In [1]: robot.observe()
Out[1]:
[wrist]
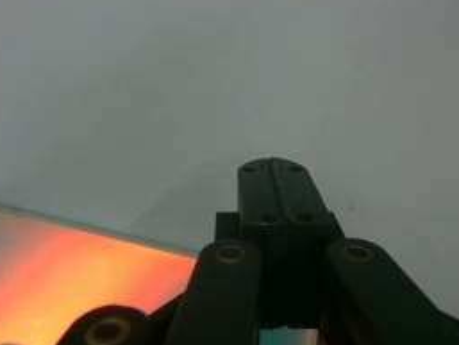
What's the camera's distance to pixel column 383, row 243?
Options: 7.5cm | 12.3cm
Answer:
12.3cm
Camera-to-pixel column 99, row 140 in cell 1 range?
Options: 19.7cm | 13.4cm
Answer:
13.4cm
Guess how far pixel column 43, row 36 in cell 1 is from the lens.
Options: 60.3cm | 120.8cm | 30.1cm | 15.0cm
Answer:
15.0cm
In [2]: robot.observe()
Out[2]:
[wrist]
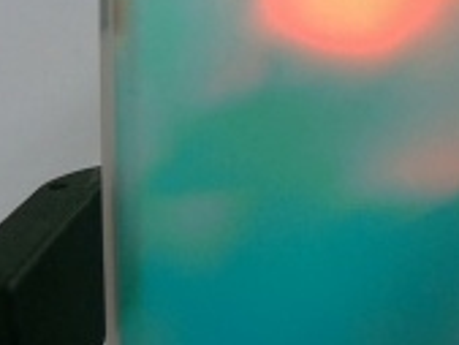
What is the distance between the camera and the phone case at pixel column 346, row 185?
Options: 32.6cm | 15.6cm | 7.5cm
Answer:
7.5cm
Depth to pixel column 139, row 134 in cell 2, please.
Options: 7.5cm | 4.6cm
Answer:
7.5cm
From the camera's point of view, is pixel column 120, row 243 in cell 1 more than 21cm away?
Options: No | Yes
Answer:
No
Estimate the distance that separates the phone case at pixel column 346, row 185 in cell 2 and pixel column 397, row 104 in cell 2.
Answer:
1.2cm
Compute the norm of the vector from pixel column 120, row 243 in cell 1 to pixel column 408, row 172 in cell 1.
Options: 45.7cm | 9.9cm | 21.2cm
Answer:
9.9cm
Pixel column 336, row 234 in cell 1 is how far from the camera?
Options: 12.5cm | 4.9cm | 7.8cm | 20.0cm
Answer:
7.8cm
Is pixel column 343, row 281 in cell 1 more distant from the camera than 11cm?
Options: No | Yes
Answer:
No
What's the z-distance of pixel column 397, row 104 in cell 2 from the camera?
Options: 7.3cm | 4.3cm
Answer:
7.3cm
